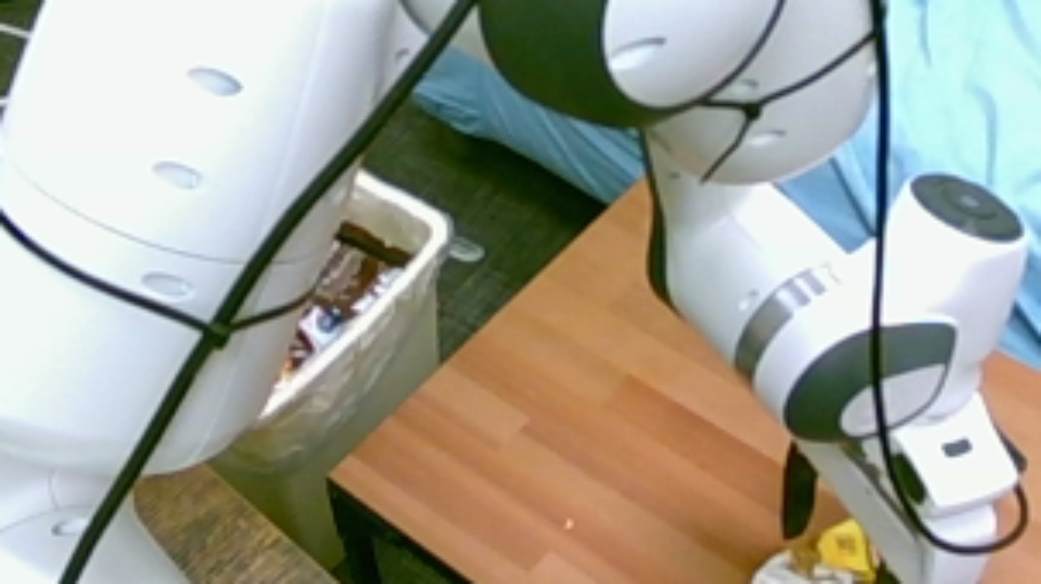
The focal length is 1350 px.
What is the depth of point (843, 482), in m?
0.907
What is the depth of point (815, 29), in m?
0.519
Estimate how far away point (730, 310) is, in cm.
76.4
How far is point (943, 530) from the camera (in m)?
0.808
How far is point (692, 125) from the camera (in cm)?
57.0
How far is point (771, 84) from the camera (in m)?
0.533
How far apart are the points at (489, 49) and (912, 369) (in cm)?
39.5
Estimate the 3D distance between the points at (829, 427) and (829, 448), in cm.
18.7
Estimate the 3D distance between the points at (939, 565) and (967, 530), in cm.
2.7
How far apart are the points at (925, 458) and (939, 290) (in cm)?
12.2
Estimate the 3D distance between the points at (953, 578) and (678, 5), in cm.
56.1
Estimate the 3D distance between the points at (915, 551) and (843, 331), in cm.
20.5
